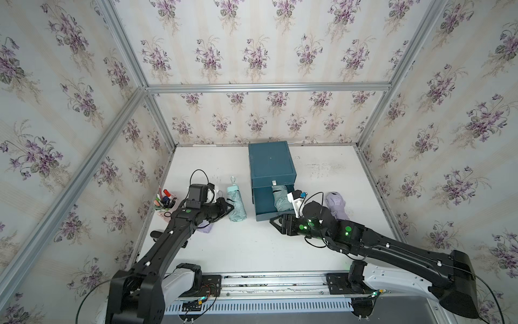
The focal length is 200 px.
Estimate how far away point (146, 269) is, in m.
0.424
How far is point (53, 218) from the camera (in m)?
0.512
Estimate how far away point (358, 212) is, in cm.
95.0
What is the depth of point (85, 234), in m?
0.651
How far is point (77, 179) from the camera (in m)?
0.593
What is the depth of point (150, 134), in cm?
104.5
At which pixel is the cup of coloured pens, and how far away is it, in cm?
(163, 198), 87.7 cm
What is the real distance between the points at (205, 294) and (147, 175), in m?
0.633
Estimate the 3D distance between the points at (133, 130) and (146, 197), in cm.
32.9
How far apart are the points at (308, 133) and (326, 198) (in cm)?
43.9
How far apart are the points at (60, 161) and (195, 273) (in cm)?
52.5
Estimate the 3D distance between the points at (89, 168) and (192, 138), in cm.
63.8
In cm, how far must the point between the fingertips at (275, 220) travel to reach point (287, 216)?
9.1
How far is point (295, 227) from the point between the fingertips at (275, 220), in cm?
10.8
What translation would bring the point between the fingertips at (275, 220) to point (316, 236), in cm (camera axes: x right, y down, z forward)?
11.4, 1.1, -13.3
